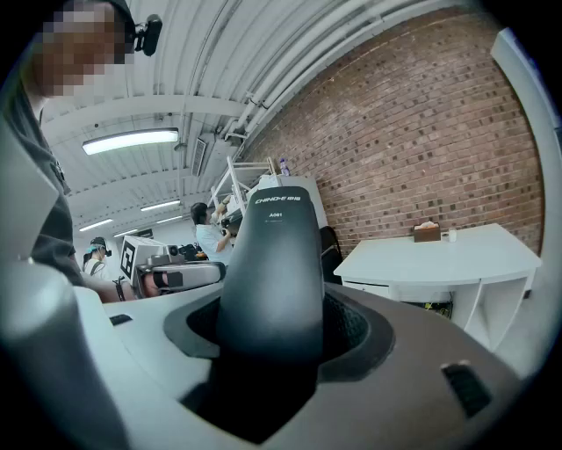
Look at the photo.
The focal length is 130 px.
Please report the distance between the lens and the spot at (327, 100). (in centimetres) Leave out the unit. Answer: 102
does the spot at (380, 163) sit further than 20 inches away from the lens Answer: Yes.
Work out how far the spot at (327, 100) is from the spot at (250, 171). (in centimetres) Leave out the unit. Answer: 124
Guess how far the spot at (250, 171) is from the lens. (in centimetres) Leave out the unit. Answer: 169
